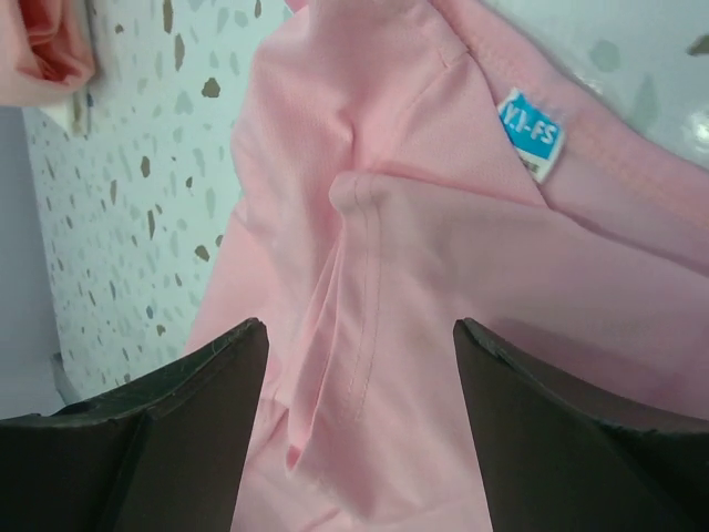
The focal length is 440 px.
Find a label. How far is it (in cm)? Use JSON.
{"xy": [535, 135], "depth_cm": 12.8}
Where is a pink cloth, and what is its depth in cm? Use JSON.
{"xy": [392, 218], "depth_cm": 15.3}
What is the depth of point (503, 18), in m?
0.129
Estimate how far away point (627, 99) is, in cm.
11.3
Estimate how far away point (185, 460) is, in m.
0.082
